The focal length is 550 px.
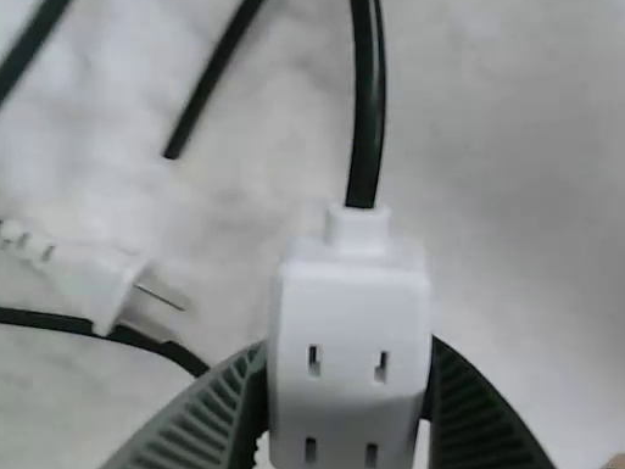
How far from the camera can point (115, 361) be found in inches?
6.89

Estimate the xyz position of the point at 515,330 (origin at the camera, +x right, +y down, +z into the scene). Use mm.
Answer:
(64, 30, 171)

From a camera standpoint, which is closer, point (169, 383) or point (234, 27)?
point (234, 27)

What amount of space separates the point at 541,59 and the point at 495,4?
0.019m

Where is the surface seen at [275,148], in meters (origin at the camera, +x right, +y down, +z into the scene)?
(-0.010, -0.023, 0.151)

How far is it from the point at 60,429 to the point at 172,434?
0.378 ft

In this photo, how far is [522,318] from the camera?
0.170 m

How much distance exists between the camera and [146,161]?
0.499 ft

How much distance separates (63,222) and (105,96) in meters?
0.038

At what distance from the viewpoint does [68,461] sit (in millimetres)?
190

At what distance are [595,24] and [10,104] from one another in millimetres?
151

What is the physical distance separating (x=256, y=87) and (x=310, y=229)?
42mm

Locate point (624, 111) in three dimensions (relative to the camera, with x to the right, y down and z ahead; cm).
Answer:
(8.3, -3.3, 14.7)

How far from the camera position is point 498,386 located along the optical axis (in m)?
0.179

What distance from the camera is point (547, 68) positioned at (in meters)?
0.143

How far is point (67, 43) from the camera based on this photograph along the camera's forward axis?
14.2cm

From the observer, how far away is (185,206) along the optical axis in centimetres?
15.6

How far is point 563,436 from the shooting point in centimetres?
18.7

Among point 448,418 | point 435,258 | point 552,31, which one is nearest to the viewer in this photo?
point 448,418

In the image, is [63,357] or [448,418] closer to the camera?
[448,418]

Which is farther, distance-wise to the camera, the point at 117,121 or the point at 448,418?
the point at 117,121

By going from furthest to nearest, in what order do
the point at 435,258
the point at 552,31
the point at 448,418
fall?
the point at 435,258
the point at 552,31
the point at 448,418

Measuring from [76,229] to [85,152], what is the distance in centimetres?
2.3
